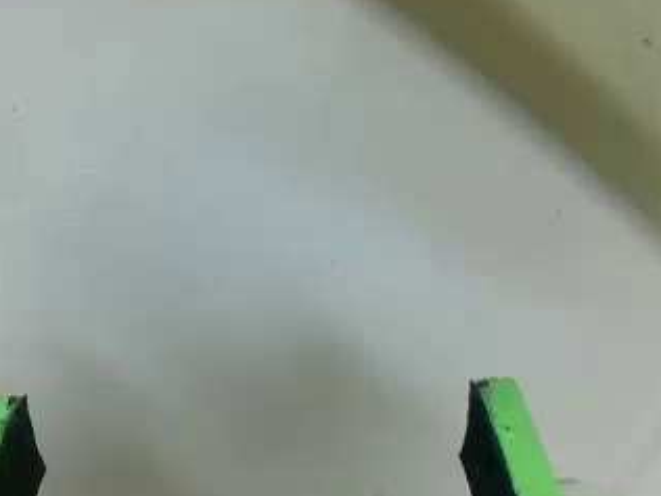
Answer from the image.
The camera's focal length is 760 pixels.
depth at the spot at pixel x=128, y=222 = 239 millimeters
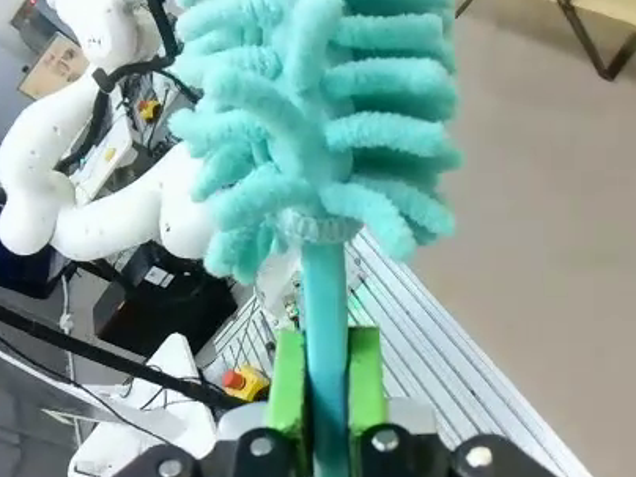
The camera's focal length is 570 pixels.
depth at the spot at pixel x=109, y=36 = 809 millimeters
